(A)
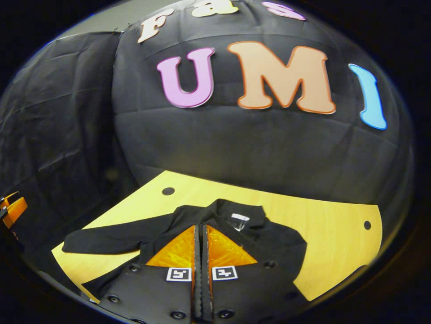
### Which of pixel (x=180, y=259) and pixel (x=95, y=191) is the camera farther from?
Pixel (x=95, y=191).

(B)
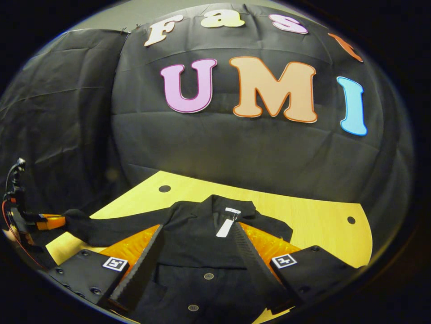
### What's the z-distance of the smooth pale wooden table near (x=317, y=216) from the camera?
Roughly 43.0 centimeters.

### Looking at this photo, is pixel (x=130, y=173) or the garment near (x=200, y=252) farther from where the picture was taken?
Pixel (x=130, y=173).

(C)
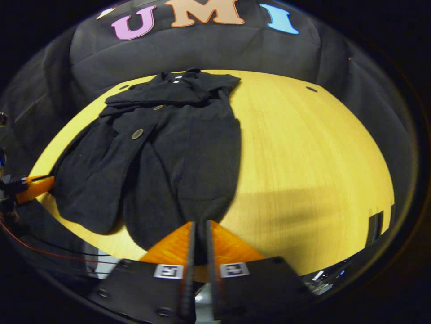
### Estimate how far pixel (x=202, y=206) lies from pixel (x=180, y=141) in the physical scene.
Roughly 11.0 centimeters.

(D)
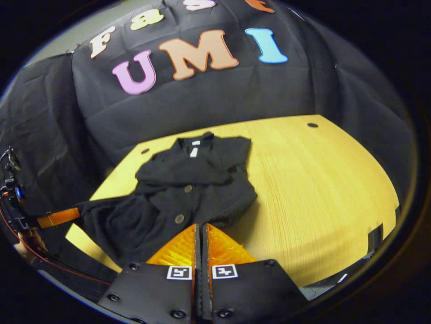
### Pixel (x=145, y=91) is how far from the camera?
Roughly 69.7 centimeters.

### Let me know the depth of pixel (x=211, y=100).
Roughly 72.7 centimeters.

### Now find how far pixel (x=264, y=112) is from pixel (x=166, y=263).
Roughly 82.6 centimeters.

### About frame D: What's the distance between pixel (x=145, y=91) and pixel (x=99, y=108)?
Roughly 40.8 centimeters.

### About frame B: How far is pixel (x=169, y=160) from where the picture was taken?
Roughly 79.4 centimeters.

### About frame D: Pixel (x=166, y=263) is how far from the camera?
Roughly 6.9 centimeters.

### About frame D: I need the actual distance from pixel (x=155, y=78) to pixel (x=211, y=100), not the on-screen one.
Roughly 34.5 centimeters.

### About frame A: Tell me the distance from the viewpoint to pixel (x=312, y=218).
Roughly 33.3 centimeters.

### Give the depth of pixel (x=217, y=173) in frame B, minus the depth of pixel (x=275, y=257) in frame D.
53.1 centimeters.

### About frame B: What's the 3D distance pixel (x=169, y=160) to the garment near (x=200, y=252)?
Roughly 59.9 centimeters.

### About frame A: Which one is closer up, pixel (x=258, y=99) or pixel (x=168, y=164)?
Pixel (x=258, y=99).

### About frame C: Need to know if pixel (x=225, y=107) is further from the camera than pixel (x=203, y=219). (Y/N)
Y.

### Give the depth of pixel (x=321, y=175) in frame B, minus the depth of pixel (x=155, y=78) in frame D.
-13.0 centimeters.

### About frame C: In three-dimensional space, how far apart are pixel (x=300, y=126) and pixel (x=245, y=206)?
Roughly 23.3 centimeters.

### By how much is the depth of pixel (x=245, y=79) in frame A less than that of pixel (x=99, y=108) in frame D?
31.3 centimeters.

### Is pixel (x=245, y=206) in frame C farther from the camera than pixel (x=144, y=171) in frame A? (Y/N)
N.

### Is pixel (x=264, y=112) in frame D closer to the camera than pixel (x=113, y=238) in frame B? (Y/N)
N.

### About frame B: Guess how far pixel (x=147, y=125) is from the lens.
Roughly 75.4 centimeters.

